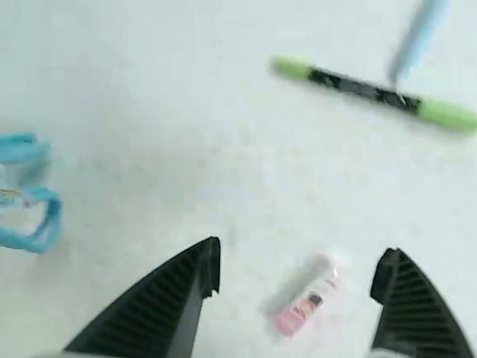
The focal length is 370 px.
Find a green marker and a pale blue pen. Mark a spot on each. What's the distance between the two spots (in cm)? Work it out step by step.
Green marker: at (440, 112), depth ≈ 24.4 cm
Pale blue pen: at (430, 14), depth ≈ 25.8 cm
Difference in the image plane ≈ 7.1 cm
Depth difference = 25.8 − 24.4 = 1.4 cm
Distance = √(difference in the image plane² + depth difference²) = √(7.1² + 1.4²) = 7.2 cm
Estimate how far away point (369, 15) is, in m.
0.268
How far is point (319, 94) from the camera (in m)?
0.267
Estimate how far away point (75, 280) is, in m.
0.293
